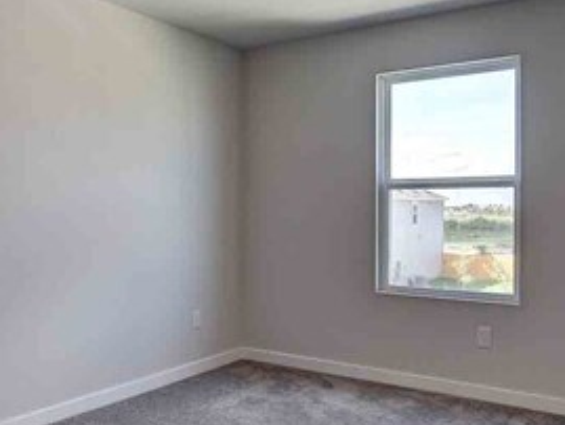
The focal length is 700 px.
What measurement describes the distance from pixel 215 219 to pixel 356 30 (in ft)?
5.21

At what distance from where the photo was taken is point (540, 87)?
13.9 feet

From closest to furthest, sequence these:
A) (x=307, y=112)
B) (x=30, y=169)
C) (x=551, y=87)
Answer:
(x=30, y=169) → (x=551, y=87) → (x=307, y=112)

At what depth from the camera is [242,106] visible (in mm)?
5249

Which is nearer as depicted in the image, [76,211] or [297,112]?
[76,211]

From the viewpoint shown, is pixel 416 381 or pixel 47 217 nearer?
pixel 47 217

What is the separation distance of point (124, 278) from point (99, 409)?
2.52 ft

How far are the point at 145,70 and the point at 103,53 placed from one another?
15.6 inches

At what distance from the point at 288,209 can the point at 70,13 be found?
6.87 ft

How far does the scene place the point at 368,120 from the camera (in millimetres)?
4768

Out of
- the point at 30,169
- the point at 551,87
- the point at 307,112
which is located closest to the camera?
the point at 30,169

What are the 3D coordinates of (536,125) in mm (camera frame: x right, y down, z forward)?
(1396, -492, 4258)

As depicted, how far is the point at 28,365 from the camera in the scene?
3.45 metres

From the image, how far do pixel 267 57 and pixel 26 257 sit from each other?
97.5 inches

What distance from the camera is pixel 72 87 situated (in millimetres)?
3720

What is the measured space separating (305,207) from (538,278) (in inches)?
59.9

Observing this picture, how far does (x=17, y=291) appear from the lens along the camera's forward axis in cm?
339

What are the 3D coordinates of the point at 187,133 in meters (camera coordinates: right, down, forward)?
(-0.65, -0.53, 4.70)

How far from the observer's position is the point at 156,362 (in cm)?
440

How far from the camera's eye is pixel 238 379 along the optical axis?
462 cm

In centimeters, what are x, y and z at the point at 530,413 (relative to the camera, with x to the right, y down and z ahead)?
(133, 111, 417)

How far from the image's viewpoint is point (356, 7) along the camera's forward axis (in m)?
4.29

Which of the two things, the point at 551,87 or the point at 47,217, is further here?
the point at 551,87
